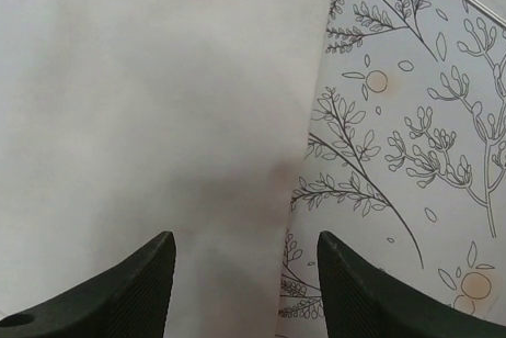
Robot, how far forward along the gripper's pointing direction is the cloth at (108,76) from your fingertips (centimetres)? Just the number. 6.2
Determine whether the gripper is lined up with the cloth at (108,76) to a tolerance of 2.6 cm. No
